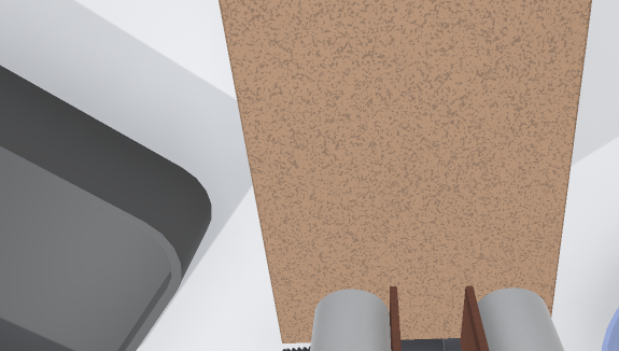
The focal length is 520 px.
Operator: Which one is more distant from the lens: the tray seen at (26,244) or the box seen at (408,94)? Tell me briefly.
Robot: I'd go with the tray.
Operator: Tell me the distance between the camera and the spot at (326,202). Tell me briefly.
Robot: 6.7 inches, roughly.
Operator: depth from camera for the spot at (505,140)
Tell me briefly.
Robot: 6.0 inches, roughly.
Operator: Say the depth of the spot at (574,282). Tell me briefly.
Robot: It's 11.0 inches away.
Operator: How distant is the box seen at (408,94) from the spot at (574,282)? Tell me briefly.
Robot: The distance is about 7.7 inches.
